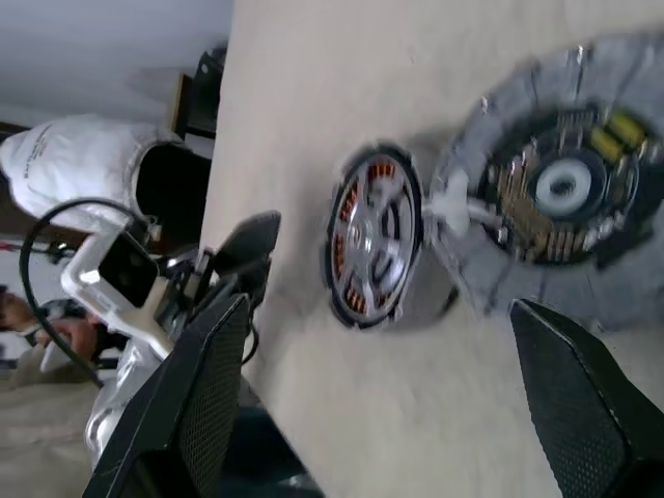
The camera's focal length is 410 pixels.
Going by depth from the camera, is pixel (466,417) the nearer one relative to pixel (532,370)? Answer yes or no.
Answer: no
Going by depth from the camera, is pixel (621,114) the nearer one relative to pixel (288,310)? Answer yes or no.
Answer: yes
Going by depth from the camera, is pixel (431,190) the nearer one relative to pixel (584,78)? Answer yes or no.
Answer: no
What depth does the camera see pixel (245,308) at? A rough figure will do.
Answer: about 10 centimeters
Find the distance between pixel (245,308) and pixel (532,370). A rough figure will do.
Answer: about 7 centimeters
